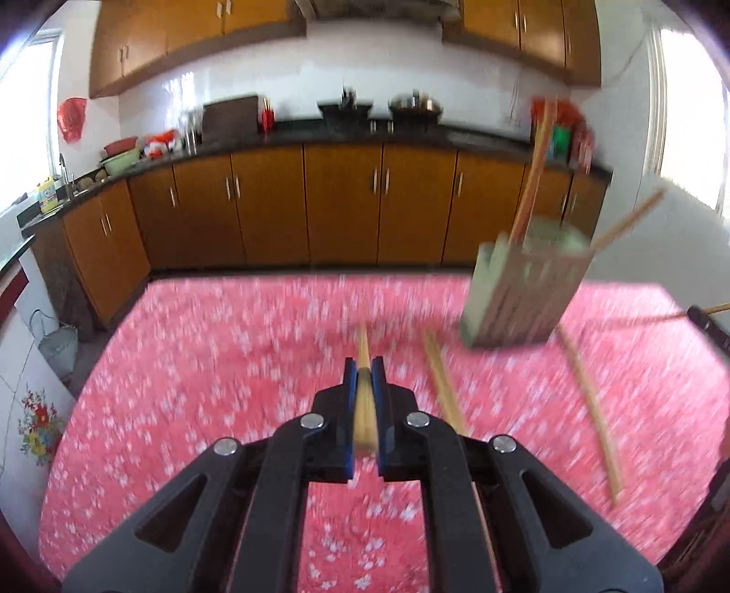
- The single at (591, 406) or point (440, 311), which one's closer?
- Comparing point (440, 311) and the single at (591, 406), the smaller distance from the camera belongs to the single at (591, 406).
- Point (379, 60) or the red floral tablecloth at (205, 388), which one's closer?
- Comparing the red floral tablecloth at (205, 388) and point (379, 60), the smaller distance from the camera belongs to the red floral tablecloth at (205, 388).
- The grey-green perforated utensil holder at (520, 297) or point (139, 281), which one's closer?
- Comparing point (139, 281) and the grey-green perforated utensil holder at (520, 297), the smaller distance from the camera belongs to the grey-green perforated utensil holder at (520, 297).
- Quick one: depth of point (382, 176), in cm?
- Looking through the camera, point (382, 176) is about 128.8 centimetres away.
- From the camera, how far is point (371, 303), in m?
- In camera coordinates, point (371, 303) has a depth of 0.374 metres.
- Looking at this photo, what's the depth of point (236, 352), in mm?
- In camera coordinates, point (236, 352) has a depth of 293 millimetres.
